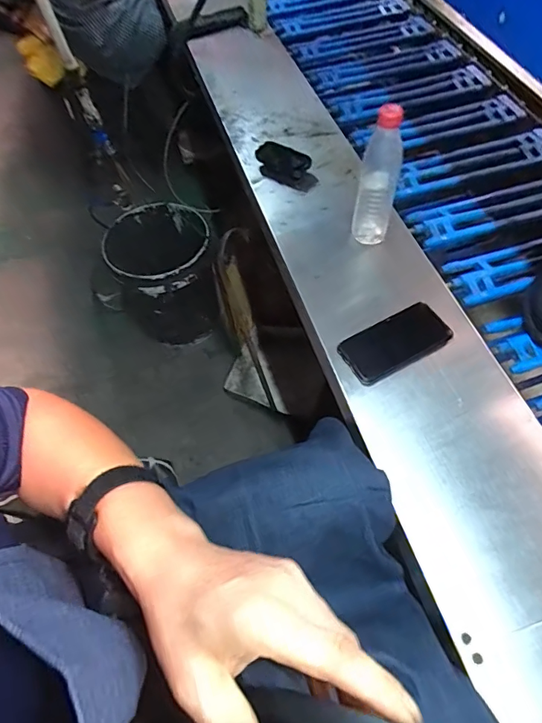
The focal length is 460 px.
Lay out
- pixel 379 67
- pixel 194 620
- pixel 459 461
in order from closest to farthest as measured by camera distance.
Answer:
pixel 194 620
pixel 459 461
pixel 379 67

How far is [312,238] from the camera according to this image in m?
0.84

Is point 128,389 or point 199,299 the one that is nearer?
point 199,299

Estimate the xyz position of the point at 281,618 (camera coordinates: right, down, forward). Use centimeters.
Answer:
(0.5, 12.6, 22.8)

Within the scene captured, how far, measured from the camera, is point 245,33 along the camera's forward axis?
1237mm

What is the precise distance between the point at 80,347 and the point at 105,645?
1515mm

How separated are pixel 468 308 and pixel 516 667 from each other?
1.669 feet

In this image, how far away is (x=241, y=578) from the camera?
24.4cm

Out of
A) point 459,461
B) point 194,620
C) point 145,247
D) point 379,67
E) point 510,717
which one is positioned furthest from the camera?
point 145,247

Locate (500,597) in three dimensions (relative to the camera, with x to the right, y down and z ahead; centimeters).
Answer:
(25.6, 26.4, 52.0)

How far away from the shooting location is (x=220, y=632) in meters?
0.23

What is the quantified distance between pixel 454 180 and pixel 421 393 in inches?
21.71

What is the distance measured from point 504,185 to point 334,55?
0.65m

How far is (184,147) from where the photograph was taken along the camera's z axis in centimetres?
184.1

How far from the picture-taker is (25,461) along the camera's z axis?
1.161 ft

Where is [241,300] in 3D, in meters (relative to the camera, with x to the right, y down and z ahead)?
(-0.094, -0.193, 1.465)

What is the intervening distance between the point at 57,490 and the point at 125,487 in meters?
0.07

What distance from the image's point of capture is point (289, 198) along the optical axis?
34.53 inches

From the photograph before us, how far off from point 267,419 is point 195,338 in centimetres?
38.0

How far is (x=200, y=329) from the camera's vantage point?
1.53 metres

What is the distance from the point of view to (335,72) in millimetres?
1182

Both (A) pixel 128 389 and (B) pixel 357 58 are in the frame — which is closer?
(B) pixel 357 58
